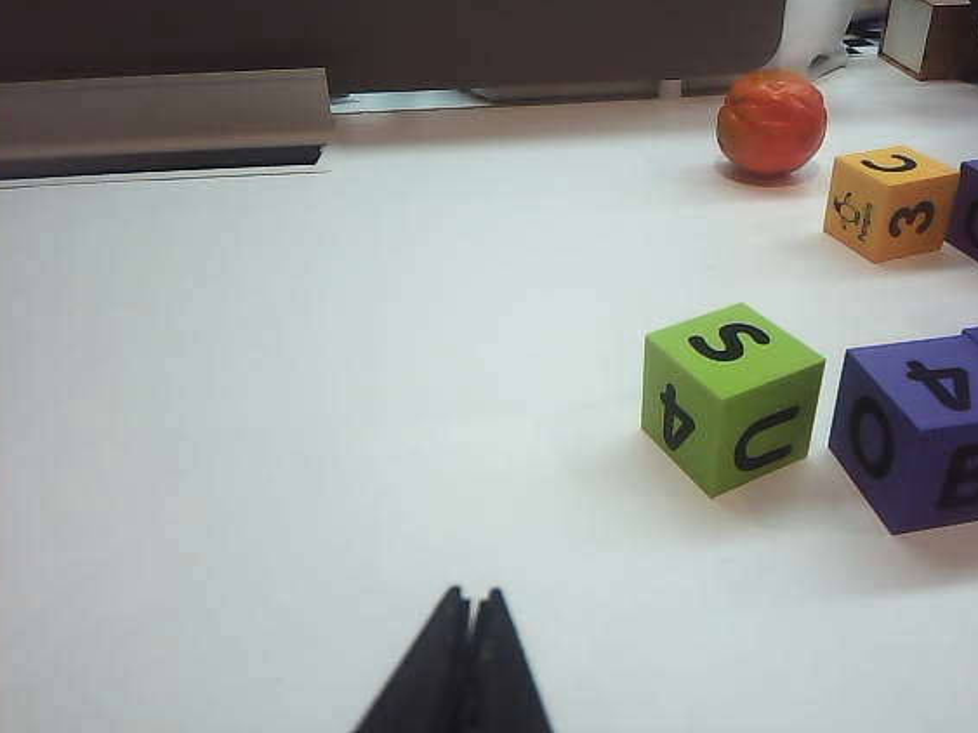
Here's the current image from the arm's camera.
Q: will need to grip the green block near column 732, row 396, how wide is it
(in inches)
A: My estimate is 3.2 inches.
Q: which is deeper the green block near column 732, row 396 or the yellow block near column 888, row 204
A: My answer is the yellow block.
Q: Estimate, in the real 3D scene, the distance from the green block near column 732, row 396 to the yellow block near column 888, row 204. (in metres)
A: It's about 0.229 metres.
